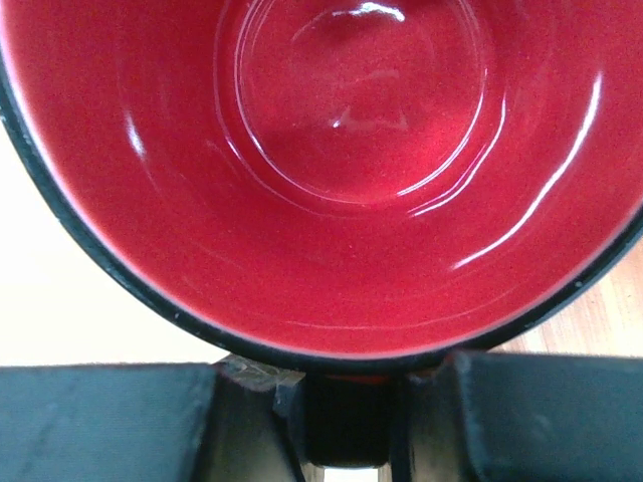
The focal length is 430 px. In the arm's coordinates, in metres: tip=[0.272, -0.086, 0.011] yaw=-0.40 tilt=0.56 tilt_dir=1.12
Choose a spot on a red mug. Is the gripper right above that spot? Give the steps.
Red mug: pixel (355, 176)
Going straight down, the gripper lands at: (335, 286)
Error right in the image ≈ 0.008 m
Error up in the image ≈ 0.040 m
Image right, in the arm's axes = (cos(yaw), sin(yaw)) = (cos(-0.40), sin(-0.40)) = (0.921, -0.389)
Image up, in the arm's axes = (-sin(yaw), cos(yaw)) = (0.389, 0.921)
Move = error right × image right + error up × image up = 0.008 × (0.921, -0.389) + 0.040 × (0.389, 0.921) = (0.023, 0.034) m
Target = tip + move = (0.272, -0.086) + (0.023, 0.034) = (0.295, -0.052) m
Distance to move = √(0.023² + 0.034²) = 0.041 m
Lined up (within 0.02 m)? 0.041 ≥ 0.02, so no
